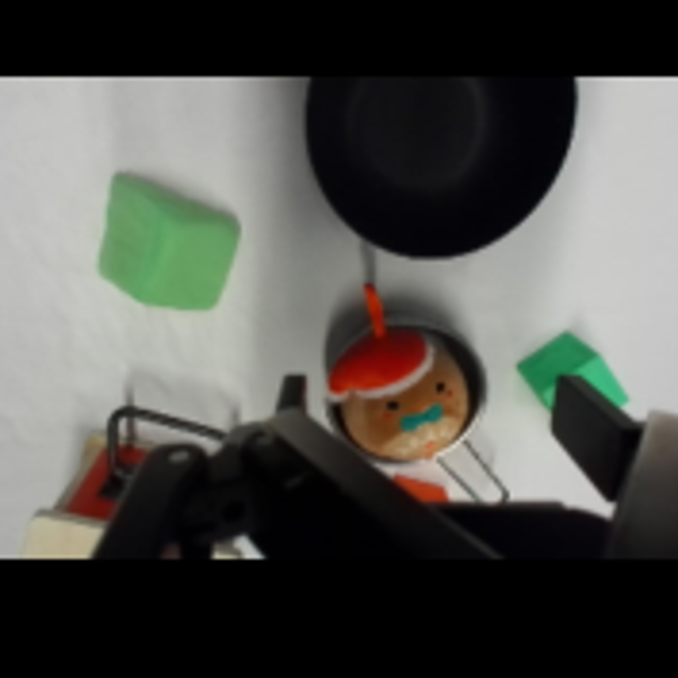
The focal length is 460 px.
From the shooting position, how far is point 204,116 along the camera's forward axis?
0.338m

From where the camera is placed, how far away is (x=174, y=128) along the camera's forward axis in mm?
339

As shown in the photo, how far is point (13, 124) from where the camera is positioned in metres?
0.331

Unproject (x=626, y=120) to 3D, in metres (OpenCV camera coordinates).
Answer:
(0.225, -0.172, 0.358)

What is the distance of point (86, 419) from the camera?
42.4 cm

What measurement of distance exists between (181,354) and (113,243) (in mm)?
110

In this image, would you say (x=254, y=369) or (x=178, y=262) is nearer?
(x=178, y=262)

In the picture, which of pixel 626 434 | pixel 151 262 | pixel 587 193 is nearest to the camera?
pixel 626 434

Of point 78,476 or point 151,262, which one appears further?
point 78,476

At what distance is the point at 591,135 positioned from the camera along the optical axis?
36.1 centimetres

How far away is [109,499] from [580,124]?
0.473 m

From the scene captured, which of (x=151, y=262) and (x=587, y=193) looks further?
(x=587, y=193)

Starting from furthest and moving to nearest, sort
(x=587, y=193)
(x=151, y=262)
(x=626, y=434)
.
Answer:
(x=587, y=193) → (x=151, y=262) → (x=626, y=434)

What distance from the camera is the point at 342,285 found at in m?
0.393

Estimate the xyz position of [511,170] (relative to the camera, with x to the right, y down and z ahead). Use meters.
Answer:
(0.128, -0.126, 0.342)

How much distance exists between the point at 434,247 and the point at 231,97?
0.185 m

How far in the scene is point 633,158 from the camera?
1.213 ft

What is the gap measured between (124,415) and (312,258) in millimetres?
198

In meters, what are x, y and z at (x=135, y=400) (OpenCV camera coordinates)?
(-0.183, 0.055, 0.420)

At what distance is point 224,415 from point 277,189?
210 millimetres

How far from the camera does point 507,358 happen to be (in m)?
0.429

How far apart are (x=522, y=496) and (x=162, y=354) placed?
38.8cm

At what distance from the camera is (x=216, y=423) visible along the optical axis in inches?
17.09
